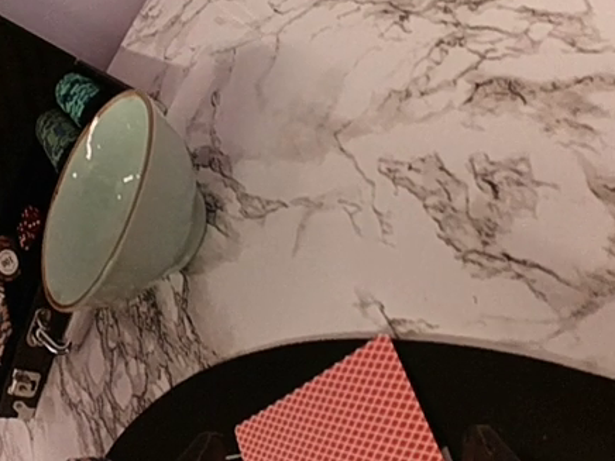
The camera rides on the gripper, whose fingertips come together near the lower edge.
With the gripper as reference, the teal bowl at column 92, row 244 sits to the left.
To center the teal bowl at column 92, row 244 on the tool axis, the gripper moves 14.7 cm left and 4.7 cm down.
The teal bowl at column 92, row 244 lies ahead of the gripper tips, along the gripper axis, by 16.8 cm.
